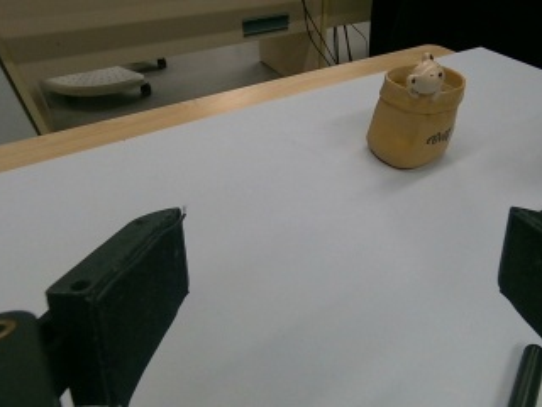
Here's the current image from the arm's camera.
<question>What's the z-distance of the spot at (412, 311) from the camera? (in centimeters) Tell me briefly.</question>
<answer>Along the camera's viewing axis, the spot at (412, 311) is 23.3 centimeters out.</answer>
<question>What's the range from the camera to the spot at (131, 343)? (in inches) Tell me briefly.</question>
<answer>The camera sees the spot at (131, 343) at a depth of 2.9 inches.</answer>
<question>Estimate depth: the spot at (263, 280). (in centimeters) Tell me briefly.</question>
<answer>From the viewpoint of this photo, the spot at (263, 280) is 25.8 centimeters away.</answer>
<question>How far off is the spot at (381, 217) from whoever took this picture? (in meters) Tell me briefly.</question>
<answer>The depth of the spot at (381, 217) is 0.300 meters.</answer>
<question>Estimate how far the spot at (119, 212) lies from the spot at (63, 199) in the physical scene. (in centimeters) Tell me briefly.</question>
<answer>The distance of the spot at (63, 199) from the spot at (119, 212) is about 5.6 centimeters.</answer>
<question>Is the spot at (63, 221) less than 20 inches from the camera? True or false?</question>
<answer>True</answer>
